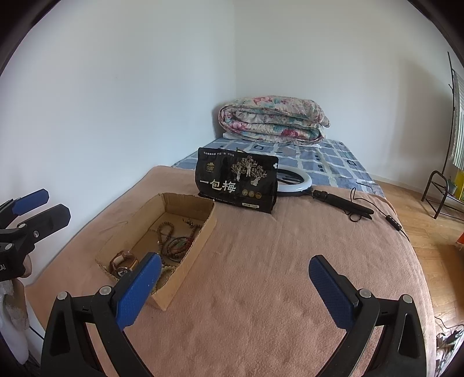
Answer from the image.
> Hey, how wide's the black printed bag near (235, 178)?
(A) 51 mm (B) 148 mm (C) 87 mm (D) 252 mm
(B) 148 mm
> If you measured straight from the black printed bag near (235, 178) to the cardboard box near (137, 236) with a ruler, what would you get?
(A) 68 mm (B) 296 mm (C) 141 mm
(B) 296 mm
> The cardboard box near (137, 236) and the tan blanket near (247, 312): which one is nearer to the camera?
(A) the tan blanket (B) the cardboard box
(A) the tan blanket
